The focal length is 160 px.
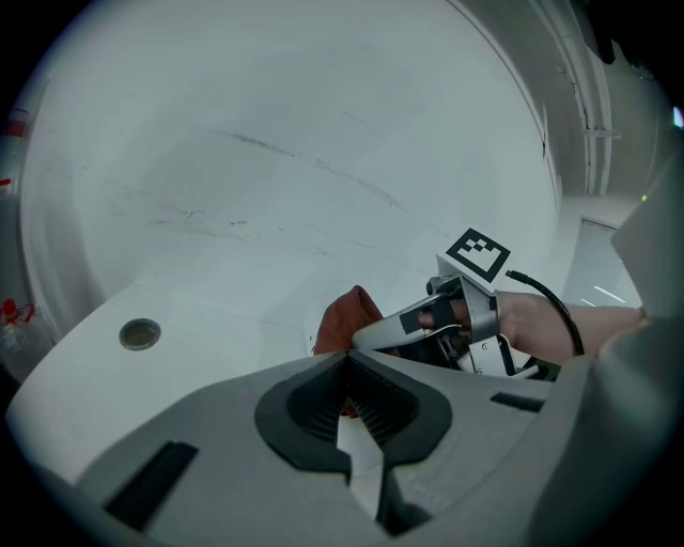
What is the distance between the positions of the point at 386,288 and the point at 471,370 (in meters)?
0.263

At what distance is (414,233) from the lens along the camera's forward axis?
33.9cm

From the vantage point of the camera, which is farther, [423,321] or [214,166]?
[214,166]

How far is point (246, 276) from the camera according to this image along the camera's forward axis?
10.38 inches

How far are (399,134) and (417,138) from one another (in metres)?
0.048

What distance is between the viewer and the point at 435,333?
13.4cm

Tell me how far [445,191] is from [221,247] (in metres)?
0.484

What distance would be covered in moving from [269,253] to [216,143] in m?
0.207

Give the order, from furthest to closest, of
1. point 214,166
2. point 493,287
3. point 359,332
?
point 214,166 > point 359,332 > point 493,287

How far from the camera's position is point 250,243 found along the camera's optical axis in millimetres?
248

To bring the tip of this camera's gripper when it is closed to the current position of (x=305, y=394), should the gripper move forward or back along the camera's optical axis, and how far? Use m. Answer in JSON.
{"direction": "back", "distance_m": 0.047}

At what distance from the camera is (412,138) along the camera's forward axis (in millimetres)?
260

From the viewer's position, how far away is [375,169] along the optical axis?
26.6 centimetres

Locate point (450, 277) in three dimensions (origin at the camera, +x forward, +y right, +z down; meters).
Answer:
(0.148, 0.110, 0.004)

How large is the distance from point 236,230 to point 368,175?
248mm

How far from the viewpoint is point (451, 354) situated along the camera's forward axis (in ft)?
0.507

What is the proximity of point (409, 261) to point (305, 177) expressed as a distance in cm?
28.2

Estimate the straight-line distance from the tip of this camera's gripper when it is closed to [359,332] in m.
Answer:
0.057

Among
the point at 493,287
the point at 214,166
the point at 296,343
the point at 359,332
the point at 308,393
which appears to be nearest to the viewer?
the point at 308,393

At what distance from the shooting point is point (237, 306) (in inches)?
10.82

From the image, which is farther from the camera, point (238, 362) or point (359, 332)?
point (238, 362)

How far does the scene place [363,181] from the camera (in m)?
0.269

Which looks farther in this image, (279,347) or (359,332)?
(279,347)

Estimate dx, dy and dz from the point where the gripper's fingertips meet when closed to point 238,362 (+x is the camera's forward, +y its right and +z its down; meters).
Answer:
(0.084, -0.161, 0.077)

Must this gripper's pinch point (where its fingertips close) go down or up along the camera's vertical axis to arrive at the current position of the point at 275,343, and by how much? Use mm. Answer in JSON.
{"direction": "down", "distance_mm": 72}

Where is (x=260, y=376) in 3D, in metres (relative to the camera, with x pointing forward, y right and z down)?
(0.067, -0.042, 0.052)

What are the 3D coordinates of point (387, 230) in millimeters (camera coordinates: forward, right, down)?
(317, 90, -88)
